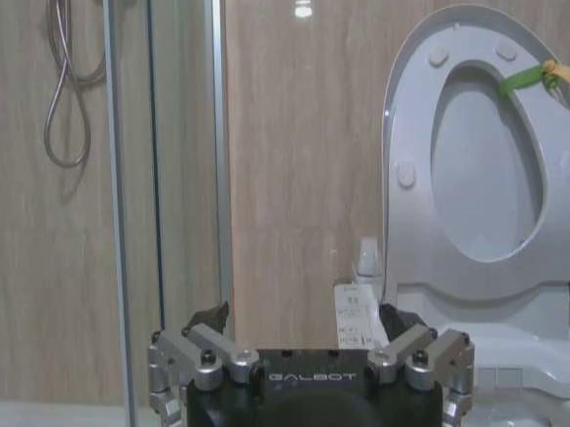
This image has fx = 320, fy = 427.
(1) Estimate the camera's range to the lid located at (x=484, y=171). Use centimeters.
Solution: 63.7 centimeters
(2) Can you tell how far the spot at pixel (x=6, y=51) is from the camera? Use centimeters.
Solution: 99.5 centimeters
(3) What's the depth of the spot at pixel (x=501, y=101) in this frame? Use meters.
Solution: 0.638 meters
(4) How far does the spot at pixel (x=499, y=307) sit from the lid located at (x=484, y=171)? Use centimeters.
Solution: 20.8 centimeters
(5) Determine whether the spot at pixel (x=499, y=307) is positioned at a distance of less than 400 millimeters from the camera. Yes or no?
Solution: no
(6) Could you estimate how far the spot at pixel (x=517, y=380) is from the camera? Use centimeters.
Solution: 55.7 centimeters
